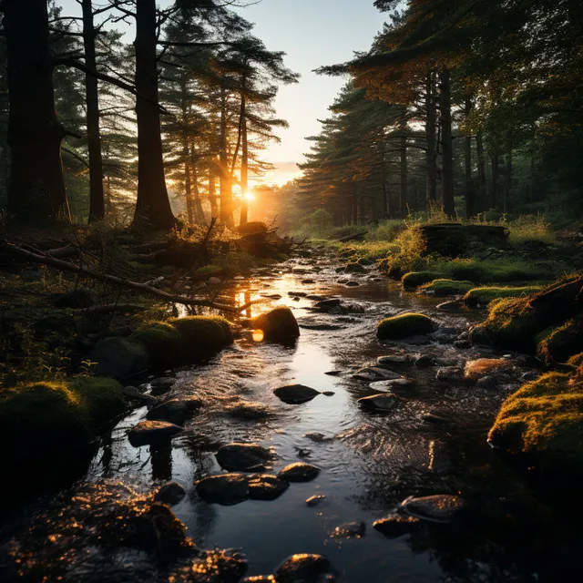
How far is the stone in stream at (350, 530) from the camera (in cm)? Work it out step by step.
Edge pixels: (332, 531), (366, 529)
Real size ≈ 17.1 cm
Size in pixels = sqrt((366 - 332)^2 + (531 - 529)^2) = 34 px
Focal length ≈ 400 px
Depth = focal length * real size / size in pixels = 400 * 17.1 / 34 = 201.2 cm
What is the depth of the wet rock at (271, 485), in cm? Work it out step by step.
Edge pixels: (248, 486), (288, 486)
Real size ≈ 24.2 cm
Size in pixels = 288 - 248 = 40 px
Depth = focal length * real size / size in pixels = 400 * 24.2 / 40 = 242.0 cm
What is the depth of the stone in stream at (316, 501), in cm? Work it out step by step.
Edge pixels: (305, 505), (325, 496)
Real size ≈ 12.0 cm
Size in pixels = sqrt((325 - 305)^2 + (505 - 496)^2) = 22 px
Depth = focal length * real size / size in pixels = 400 * 12.0 / 22 = 218.2 cm
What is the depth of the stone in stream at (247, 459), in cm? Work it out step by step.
Edge pixels: (215, 457), (272, 458)
Real size ≈ 38.4 cm
Size in pixels = sqrt((272 - 215)^2 + (458 - 457)^2) = 57 px
Depth = focal length * real size / size in pixels = 400 * 38.4 / 57 = 269.5 cm
